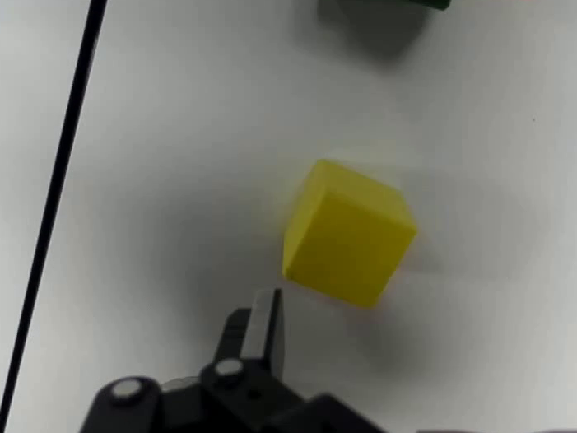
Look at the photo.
Of the yellow block at x=351, y=233 and the spot at pixel x=546, y=272, the lower depth value goes to the yellow block at x=351, y=233.
The Euclidean distance from the yellow block at x=351, y=233 to the spot at pixel x=25, y=78 measures 176mm.
The spot at pixel x=174, y=16 lies at roughly 271mm from the camera.
Relative to the camera, the spot at pixel x=25, y=78 sits at a depth of 285mm.
